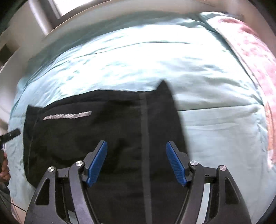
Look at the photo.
Does the surface at (89, 176) or the surface at (96, 106) sit farther from the camera?

surface at (96, 106)

Estimate depth: the surface at (162, 82). Give it in cm. Digits only.

35.3

I want to know how far the quilt at (215, 137) is from the surface at (162, 82). Give it in cm. Digits only.

25.0

How far is the surface at (224, 156) to the surface at (213, 144) in cm? Digits only.

5.7

Estimate the camera's range to the quilt at (215, 137). Give it in cm. Digits only.

24.2

how far is the surface at (105, 134) from the surface at (96, 106) in real life
Give it in cm. Digits only.

8.7

